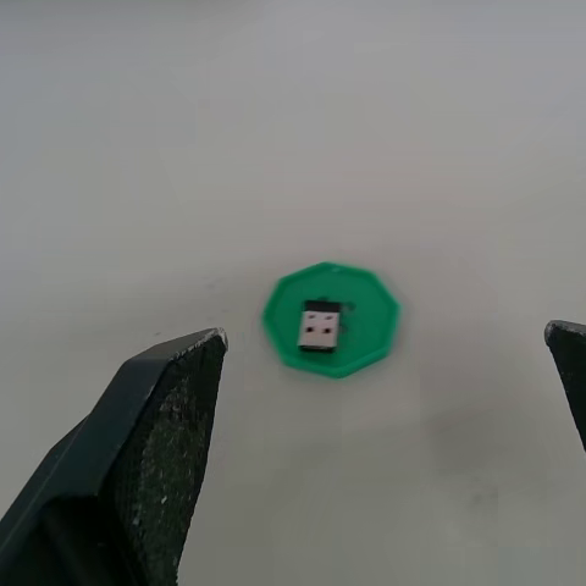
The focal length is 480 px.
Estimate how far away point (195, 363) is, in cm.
8.4
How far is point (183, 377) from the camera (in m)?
0.08
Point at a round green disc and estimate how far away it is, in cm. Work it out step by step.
Pixel: (370, 308)
Endpoints: (267, 303), (394, 334)
Size in pixels = sqrt((394 - 267)^2 + (334 - 303)^2) = 131 px
Real size ≈ 4.5 cm
Distance = focal length * real size / size in pixels = 480 * 4.5 / 131 = 16.5 cm
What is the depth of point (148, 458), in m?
0.06
